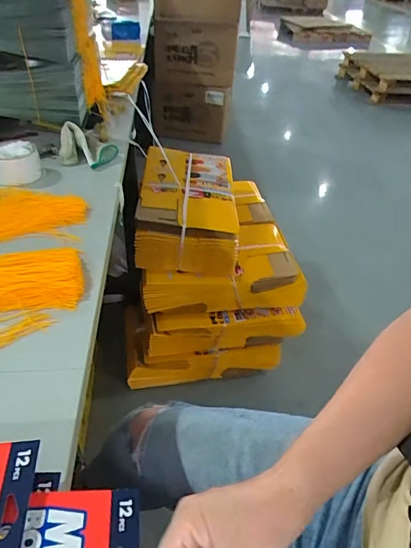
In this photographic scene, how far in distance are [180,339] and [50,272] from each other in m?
0.673

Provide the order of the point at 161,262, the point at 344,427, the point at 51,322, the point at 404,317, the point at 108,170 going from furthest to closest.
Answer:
the point at 161,262
the point at 108,170
the point at 51,322
the point at 404,317
the point at 344,427

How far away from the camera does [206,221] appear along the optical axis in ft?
3.954

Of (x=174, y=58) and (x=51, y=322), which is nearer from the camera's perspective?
(x=51, y=322)

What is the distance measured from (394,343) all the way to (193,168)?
0.960 m

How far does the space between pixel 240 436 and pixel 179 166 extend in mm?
940

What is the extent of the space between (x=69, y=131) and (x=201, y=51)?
5.011 feet

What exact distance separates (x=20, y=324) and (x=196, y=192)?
756mm

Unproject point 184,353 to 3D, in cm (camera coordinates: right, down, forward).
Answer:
(-6.1, 22.7, 120.6)

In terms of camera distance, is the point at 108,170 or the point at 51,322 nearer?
the point at 51,322

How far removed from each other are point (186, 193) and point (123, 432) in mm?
726

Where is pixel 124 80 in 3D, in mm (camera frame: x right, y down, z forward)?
(-213, -510, 1106)

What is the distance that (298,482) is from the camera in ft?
1.026

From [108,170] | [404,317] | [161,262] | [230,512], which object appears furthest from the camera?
[161,262]

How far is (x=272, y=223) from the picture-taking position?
1.333 m

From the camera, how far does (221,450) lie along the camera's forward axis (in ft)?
1.607

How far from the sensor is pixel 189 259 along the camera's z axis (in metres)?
1.094

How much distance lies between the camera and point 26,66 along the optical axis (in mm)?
806

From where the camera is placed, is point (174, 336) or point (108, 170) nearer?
point (108, 170)

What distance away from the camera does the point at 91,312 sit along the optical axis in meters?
0.518

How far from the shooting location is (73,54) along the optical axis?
78.2 cm

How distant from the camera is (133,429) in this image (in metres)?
0.546

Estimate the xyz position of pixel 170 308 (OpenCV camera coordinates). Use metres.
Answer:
(-0.095, 0.093, 1.137)
